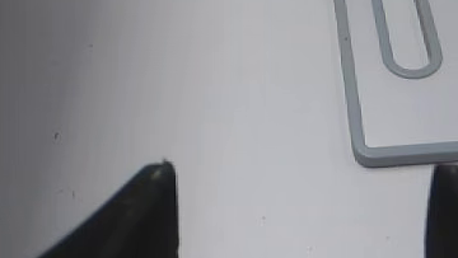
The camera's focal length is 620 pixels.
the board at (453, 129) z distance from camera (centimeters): 38
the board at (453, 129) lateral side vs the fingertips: right
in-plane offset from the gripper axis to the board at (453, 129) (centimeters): right: 10 / down: 11
